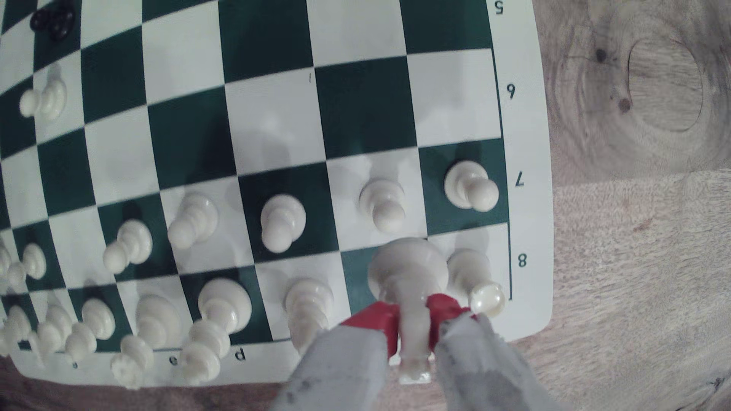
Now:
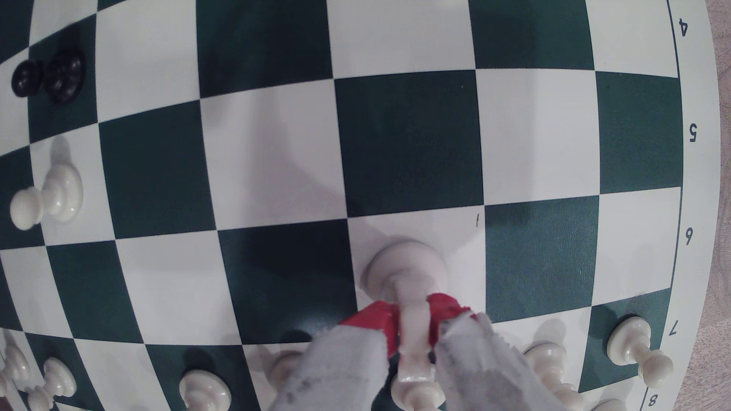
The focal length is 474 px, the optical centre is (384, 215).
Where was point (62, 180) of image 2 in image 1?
[54, 90]
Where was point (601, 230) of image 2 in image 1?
[417, 84]
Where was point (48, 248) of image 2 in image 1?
[38, 146]
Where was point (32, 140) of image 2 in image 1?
[35, 69]
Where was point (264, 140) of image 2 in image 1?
[178, 44]
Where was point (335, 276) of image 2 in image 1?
[220, 128]
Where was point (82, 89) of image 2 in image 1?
[71, 31]
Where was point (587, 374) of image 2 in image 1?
[435, 215]
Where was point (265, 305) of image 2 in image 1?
[176, 155]
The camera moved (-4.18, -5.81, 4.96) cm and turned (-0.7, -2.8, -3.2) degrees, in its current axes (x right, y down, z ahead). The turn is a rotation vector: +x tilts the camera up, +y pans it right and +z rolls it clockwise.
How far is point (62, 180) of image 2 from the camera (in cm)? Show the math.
Match in image 1: (54, 90)
Lens distortion: too large to triangulate
Estimated depth ≈ 11.3 cm
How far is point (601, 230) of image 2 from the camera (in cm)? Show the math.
Match in image 1: (417, 84)
Lens distortion: too large to triangulate
Estimated depth ≈ 13.1 cm
